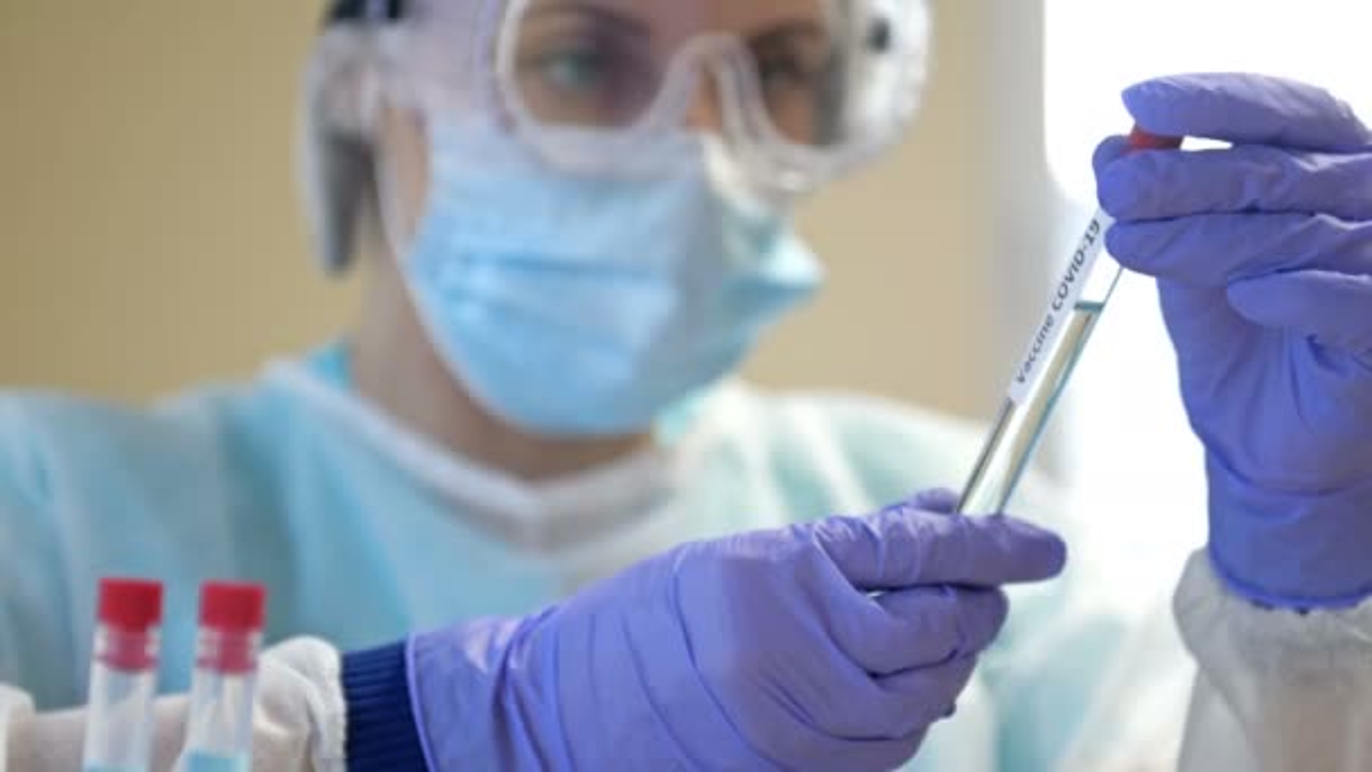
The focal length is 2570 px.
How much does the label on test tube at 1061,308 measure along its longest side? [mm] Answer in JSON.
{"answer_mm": 50}
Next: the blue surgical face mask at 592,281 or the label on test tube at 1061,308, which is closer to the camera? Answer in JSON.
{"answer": "label on test tube"}
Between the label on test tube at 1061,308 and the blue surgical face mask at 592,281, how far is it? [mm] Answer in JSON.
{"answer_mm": 263}
